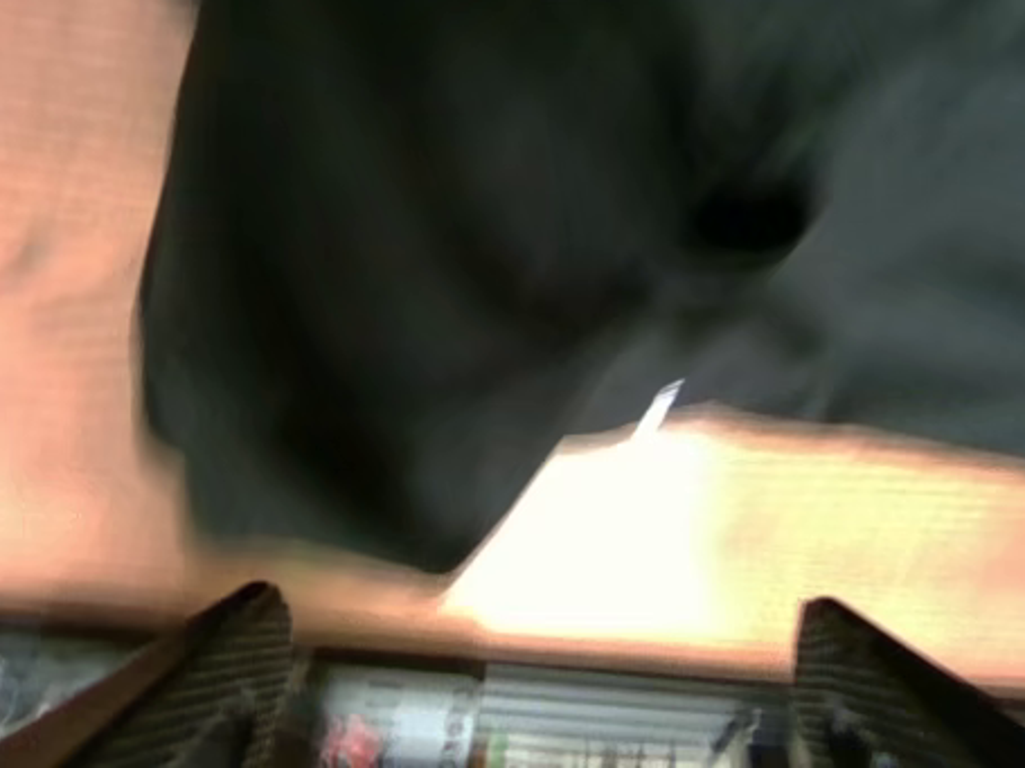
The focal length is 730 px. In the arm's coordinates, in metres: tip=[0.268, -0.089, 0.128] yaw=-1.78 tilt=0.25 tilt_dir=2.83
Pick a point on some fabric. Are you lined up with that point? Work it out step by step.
Fabric: at (517, 156)
Going straight down, the gripper lands at: (558, 166)
Offset right in the picture ≈ -0.011 m
Offset up in the picture ≈ 0.003 m
Picture right, in the arm's axes = (cos(yaw), sin(yaw)) = (cos(-1.78), sin(-1.78)) = (-0.208, -0.978)
Picture up, in the arm's axes = (-sin(yaw), cos(yaw)) = (0.978, -0.208)
Move = offset right · picture right + offset up · picture up = -0.011 · (-0.208, -0.978) + 0.003 · (0.978, -0.208) = (0.005, 0.010) m
New position = tip + move = (0.268, -0.089) + (0.005, 0.010) = (0.273, -0.079) m
Distance to move = √(0.005² + 0.010²) = 0.011 m
Lined up (within 0.02 m)? 0.011 < 0.02, so yes
